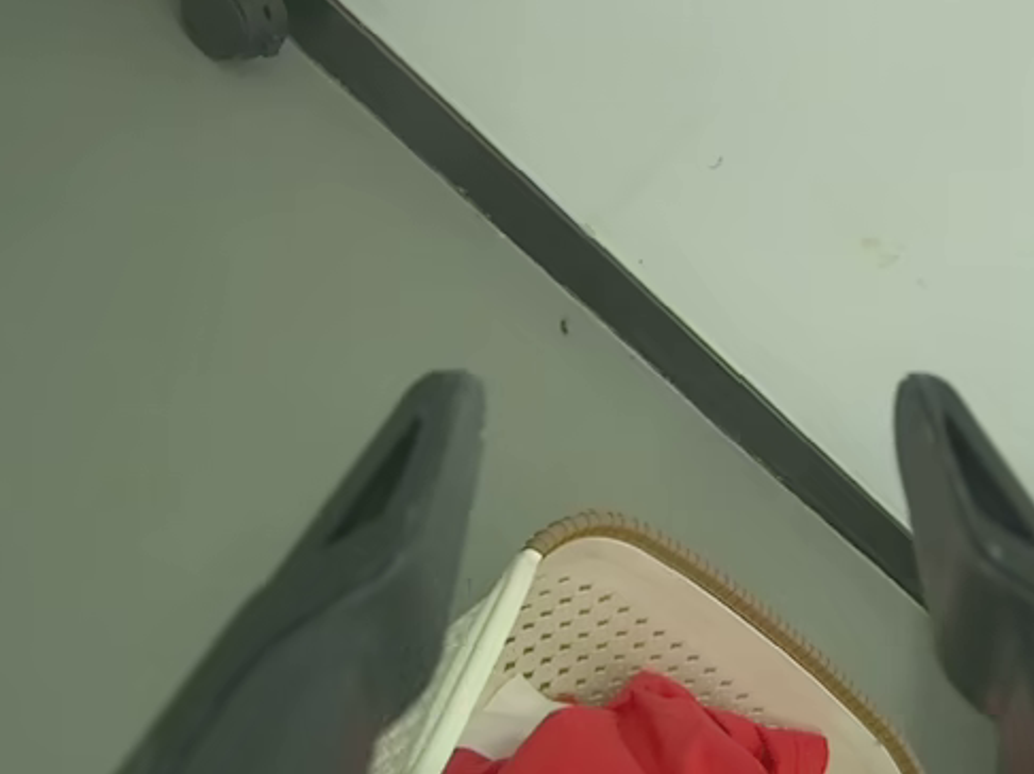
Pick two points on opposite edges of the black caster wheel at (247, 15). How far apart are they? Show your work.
Actual size: about 6.5 cm
Edge pixels: (181, 15), (286, 15)
Apparent size = 286 - 181 = 105 px
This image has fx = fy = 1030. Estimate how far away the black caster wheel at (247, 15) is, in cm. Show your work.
Distance from the camera = focal length * actual size / apparent size = 1030 * 6.5 / 105 = 63.8 cm
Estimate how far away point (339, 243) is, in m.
0.657
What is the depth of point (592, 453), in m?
0.718
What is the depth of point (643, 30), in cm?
65.4
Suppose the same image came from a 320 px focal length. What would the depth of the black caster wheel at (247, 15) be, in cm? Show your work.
Distance from the camera = focal length * actual size / apparent size = 320 * 6.5 / 105 = 19.8 cm
